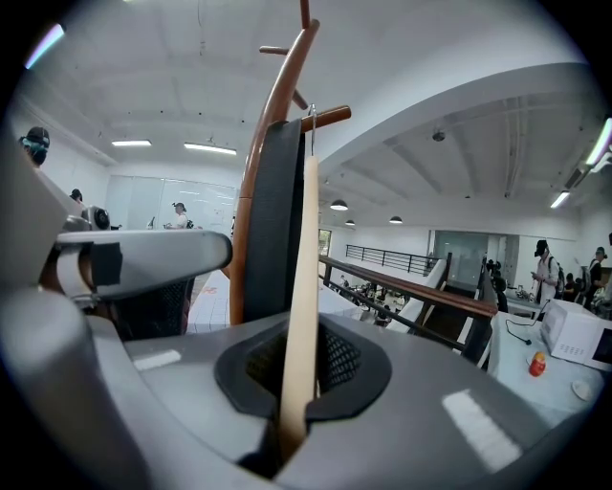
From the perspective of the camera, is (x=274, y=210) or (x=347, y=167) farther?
(x=347, y=167)

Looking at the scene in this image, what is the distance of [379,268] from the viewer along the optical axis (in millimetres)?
5961

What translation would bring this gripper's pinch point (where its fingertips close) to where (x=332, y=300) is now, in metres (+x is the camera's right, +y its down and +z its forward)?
(0.175, 0.367, 0.881)

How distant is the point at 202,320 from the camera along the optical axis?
52.6 cm

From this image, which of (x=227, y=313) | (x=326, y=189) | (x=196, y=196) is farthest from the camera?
(x=326, y=189)

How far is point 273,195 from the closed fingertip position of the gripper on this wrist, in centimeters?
10.0

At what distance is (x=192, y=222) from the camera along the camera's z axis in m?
3.401

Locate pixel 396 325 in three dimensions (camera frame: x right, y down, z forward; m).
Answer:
(1.855, 1.785, 2.525)

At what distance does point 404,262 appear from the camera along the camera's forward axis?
16.614ft

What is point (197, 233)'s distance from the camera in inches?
2.70

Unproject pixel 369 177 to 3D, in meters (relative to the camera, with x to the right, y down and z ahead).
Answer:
(1.866, -1.979, 4.026)

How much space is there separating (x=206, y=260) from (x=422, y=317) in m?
4.960

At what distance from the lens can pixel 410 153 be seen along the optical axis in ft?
8.819

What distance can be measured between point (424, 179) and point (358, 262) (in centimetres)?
454.6

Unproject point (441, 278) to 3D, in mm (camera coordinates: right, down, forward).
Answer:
(3993, 1094, 3368)

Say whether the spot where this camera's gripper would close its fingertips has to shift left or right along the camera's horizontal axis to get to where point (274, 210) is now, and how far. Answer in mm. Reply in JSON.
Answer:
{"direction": "left", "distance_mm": 23}

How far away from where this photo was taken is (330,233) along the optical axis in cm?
620.8

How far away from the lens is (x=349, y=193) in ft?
16.774

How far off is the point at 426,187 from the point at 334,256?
4435mm

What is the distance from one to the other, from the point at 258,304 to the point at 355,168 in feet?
14.652

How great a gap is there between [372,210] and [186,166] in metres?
6.869

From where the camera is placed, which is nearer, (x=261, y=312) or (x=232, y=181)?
(x=261, y=312)

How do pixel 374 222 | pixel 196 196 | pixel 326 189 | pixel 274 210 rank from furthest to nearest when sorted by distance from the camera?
pixel 374 222 > pixel 326 189 > pixel 196 196 > pixel 274 210

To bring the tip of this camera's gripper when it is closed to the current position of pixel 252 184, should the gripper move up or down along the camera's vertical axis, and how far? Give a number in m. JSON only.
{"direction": "up", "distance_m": 0.111}

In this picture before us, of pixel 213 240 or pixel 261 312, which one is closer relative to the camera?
pixel 213 240

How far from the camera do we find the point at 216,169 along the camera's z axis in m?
3.493

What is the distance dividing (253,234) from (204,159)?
4.933 metres
